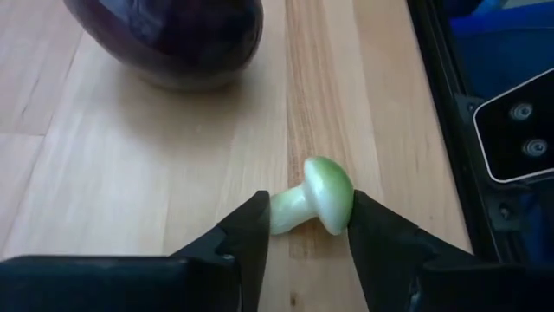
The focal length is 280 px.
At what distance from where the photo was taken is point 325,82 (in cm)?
15.5

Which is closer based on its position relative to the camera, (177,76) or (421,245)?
(421,245)

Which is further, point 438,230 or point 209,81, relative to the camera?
point 438,230

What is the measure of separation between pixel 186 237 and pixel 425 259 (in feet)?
0.27

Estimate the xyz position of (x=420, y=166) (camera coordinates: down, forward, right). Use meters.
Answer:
(0.004, 0.150, 0.076)

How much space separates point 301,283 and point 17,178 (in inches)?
4.35

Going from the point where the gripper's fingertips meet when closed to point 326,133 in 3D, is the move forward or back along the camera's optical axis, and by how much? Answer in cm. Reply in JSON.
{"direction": "forward", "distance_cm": 3.2}

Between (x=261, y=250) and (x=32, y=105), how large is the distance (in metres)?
0.11

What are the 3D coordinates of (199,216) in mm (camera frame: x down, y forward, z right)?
(22, 110, -31)

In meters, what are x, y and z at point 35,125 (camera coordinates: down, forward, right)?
(-0.013, 0.106, -0.093)

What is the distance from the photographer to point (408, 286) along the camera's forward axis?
0.06m

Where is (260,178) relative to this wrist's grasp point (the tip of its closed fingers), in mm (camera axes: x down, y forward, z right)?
(-10, 13, -18)

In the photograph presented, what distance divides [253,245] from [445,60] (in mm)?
184

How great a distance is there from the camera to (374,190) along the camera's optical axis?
13.6cm

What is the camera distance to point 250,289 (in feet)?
0.24

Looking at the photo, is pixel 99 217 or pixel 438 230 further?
pixel 438 230

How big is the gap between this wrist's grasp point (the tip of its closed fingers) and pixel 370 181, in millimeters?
46

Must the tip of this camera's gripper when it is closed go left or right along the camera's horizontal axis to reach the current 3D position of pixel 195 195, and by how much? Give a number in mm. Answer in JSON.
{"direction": "left", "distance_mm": 44}

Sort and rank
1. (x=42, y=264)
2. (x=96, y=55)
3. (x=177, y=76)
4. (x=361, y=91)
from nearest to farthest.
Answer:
(x=42, y=264) < (x=177, y=76) < (x=96, y=55) < (x=361, y=91)

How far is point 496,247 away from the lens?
0.451 feet

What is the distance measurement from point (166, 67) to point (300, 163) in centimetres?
7.0

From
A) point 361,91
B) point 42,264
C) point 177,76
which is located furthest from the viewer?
point 361,91

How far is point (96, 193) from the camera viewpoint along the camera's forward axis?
0.10 metres

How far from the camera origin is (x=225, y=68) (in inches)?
3.84

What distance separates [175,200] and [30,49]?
0.09 m

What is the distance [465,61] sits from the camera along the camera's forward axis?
0.19 meters

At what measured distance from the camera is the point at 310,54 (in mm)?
160
